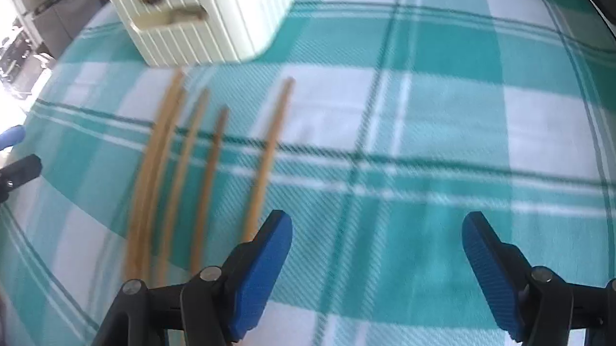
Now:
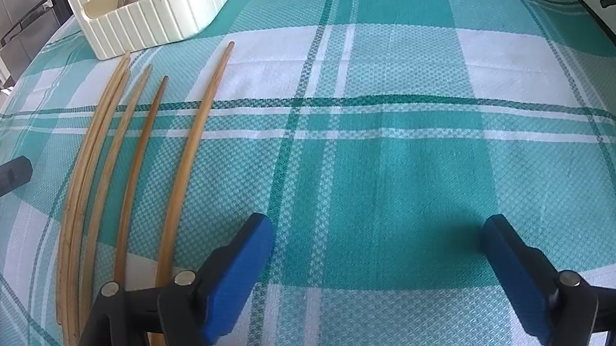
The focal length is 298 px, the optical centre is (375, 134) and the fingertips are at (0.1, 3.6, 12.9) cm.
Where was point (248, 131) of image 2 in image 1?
[312, 180]
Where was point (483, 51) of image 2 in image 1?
[524, 115]
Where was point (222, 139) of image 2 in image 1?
[288, 185]
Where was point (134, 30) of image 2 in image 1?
[188, 48]
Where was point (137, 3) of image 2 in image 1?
[191, 24]
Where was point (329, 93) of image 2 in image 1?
[386, 150]
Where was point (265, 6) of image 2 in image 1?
[323, 36]
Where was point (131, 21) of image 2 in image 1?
[185, 40]
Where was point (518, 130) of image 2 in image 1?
[540, 203]
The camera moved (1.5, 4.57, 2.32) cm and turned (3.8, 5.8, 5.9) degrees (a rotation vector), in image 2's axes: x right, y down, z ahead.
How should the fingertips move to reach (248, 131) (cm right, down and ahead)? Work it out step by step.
Match in image 1: (312, 180)
Lens distortion: small
Corrected for the turn = (312, 180) rotated by (-3.8, -5.8, -5.9) degrees = (285, 210)
Parallax in y = 210 - 131 = 79 px
Pixels from centre = 210 - 134 = 76 px
Depth = (focal length * move down - pixels from centre * move ahead) / parallax = (298 * 4.57 - 76 * 2.32) / 79 = (1361.86 - 176.32) / 79 = 1185.54 / 79 = 15.0 cm
Right of the camera: about -6.8 cm
Down from the camera: about -0.2 cm
Offset = (right, down, depth) - fingertips = (-6.8, -0.2, 15.0) - (0.1, 3.6, 12.9) = (-6.9, -3.8, 2.1) cm
Would the fingertips close on that exact spot? no
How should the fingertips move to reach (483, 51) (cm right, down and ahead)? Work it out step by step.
Match in image 1: (524, 115)
Lens distortion: noticeable, but triangulation still works here
Corrected for the turn = (524, 115) rotated by (-3.8, -5.8, -5.9) degrees = (486, 122)
Parallax in y = 122 - 51 = 71 px
Pixels from centre = 122 - 134 = -12 px
Depth = (focal length * move down - pixels from centre * move ahead) / parallax = (298 * 4.57 - (-12) * 2.32) / 71 = (1361.86 - (-27.84)) / 71 = 1389.7 / 71 = 19.6 cm
Right of the camera: about 7.7 cm
Down from the camera: about -5.9 cm
Offset = (right, down, depth) - fingertips = (7.7, -5.9, 19.6) - (0.1, 3.6, 12.9) = (7.6, -9.5, 6.7) cm
Would the fingertips close on that exact spot? no
